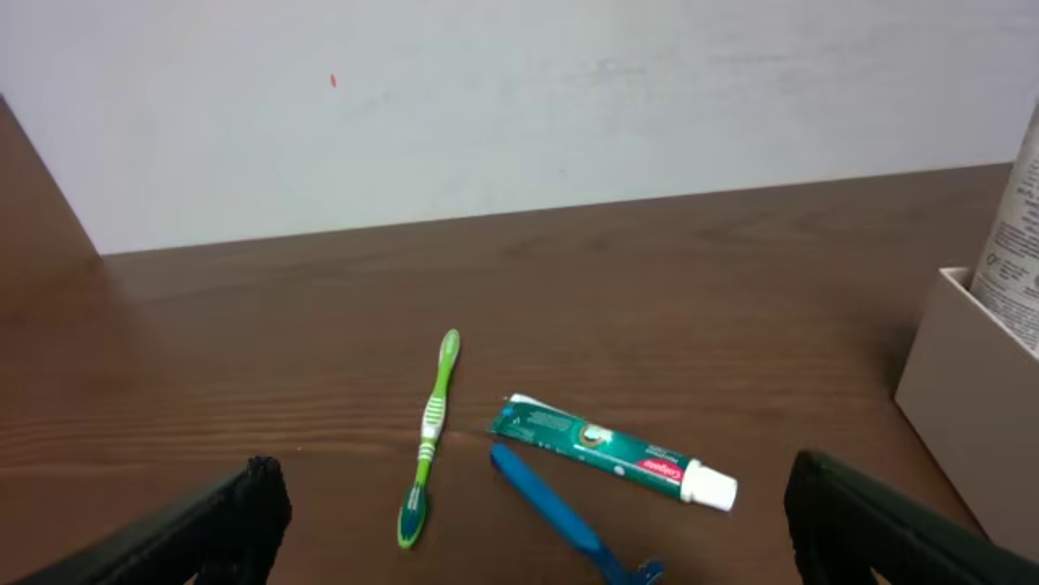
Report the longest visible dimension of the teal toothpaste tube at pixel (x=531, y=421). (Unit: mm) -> roughly 139 mm
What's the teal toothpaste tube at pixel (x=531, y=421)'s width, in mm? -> roughly 21 mm
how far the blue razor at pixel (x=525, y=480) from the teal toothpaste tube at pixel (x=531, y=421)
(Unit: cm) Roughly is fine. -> roughly 4 cm
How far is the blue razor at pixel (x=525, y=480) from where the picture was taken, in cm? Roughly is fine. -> roughly 28 cm
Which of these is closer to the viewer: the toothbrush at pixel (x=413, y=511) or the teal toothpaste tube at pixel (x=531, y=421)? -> the toothbrush
